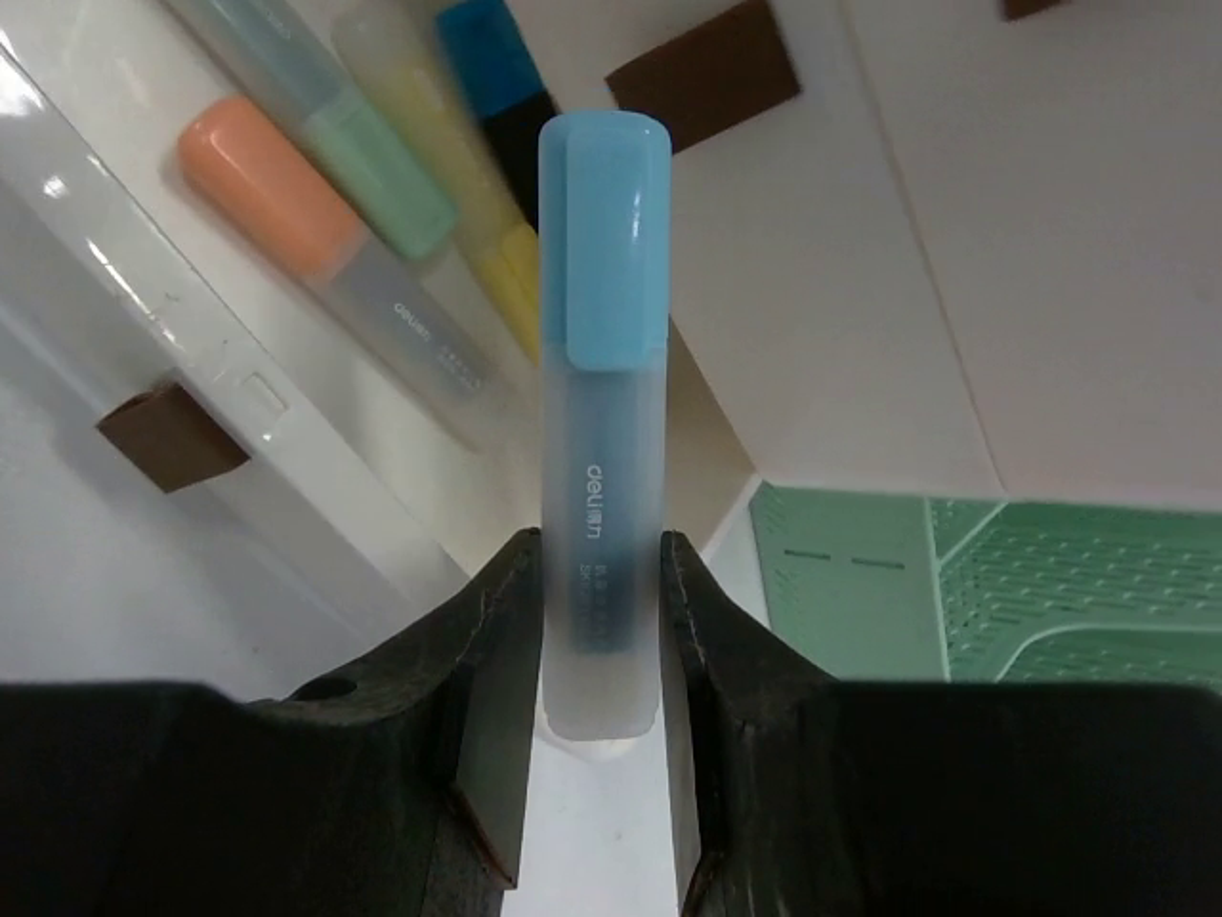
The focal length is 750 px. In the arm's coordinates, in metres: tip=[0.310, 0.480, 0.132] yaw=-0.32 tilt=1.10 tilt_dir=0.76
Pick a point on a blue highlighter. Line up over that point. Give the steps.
Blue highlighter: pixel (604, 344)
Spot straight below the gripper: (599, 547)
Offset right in the picture ~ -0.014 m
Offset up in the picture ~ 0.036 m
Picture right, in the arm's axes = (cos(yaw), sin(yaw)) = (cos(-0.32), sin(-0.32)) = (0.949, -0.315)
Picture up, in the arm's axes = (-sin(yaw), cos(yaw)) = (0.315, 0.949)
Move = offset right * picture right + offset up * picture up = -0.014 * (0.949, -0.315) + 0.036 * (0.315, 0.949) = (-0.002, 0.039) m
New position = tip + move = (0.310, 0.480) + (-0.002, 0.039) = (0.308, 0.519) m
Distance to move = sqrt((-0.002)**2 + 0.039**2) = 0.039 m
Already lined up (within 0.02 m)? 0.039 >= 0.02, so no
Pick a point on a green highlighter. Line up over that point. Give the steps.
Green highlighter: pixel (382, 182)
Spot straight below the gripper: (599, 547)
Offset right in the picture ~ -0.009 m
Offset up in the picture ~ 0.095 m
Picture right, in the arm's axes = (cos(yaw), sin(yaw)) = (cos(-0.32), sin(-0.32)) = (0.949, -0.315)
Picture up, in the arm's axes = (-sin(yaw), cos(yaw)) = (0.315, 0.949)
Move = offset right * picture right + offset up * picture up = -0.009 * (0.949, -0.315) + 0.095 * (0.315, 0.949) = (0.021, 0.093) m
New position = tip + move = (0.310, 0.480) + (0.021, 0.093) = (0.331, 0.573) m
Distance to move = sqrt(0.021**2 + 0.093**2) = 0.095 m
Already lined up (within 0.02 m)? 0.095 >= 0.02, so no
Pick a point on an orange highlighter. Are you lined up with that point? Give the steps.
Orange highlighter: pixel (268, 186)
Spot straight below the gripper: (599, 547)
Offset right in the picture ~ -0.039 m
Offset up in the picture ~ 0.087 m
Picture right, in the arm's axes = (cos(yaw), sin(yaw)) = (cos(-0.32), sin(-0.32)) = (0.949, -0.315)
Picture up, in the arm's axes = (-sin(yaw), cos(yaw)) = (0.315, 0.949)
Move = offset right * picture right + offset up * picture up = -0.039 * (0.949, -0.315) + 0.087 * (0.315, 0.949) = (-0.010, 0.095) m
New position = tip + move = (0.310, 0.480) + (-0.010, 0.095) = (0.300, 0.575) m
Distance to move = sqrt((-0.010)**2 + 0.095**2) = 0.096 m
Lined up (within 0.02 m)? 0.096 >= 0.02, so no
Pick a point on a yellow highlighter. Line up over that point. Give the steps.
Yellow highlighter: pixel (478, 230)
Spot straight below the gripper: (599, 547)
Offset right in the picture ~ 0.023 m (measured parallel to the ground, though from here the point appears left of the landing spot)
Offset up in the picture ~ 0.090 m
Picture right, in the arm's axes = (cos(yaw), sin(yaw)) = (cos(-0.32), sin(-0.32)) = (0.949, -0.315)
Picture up, in the arm's axes = (-sin(yaw), cos(yaw)) = (0.315, 0.949)
Move = offset right * picture right + offset up * picture up = 0.023 * (0.949, -0.315) + 0.090 * (0.315, 0.949) = (0.050, 0.078) m
New position = tip + move = (0.310, 0.480) + (0.050, 0.078) = (0.360, 0.558) m
Distance to move = sqrt(0.050**2 + 0.078**2) = 0.093 m
Already lined up (within 0.02 m)? 0.093 >= 0.02, so no
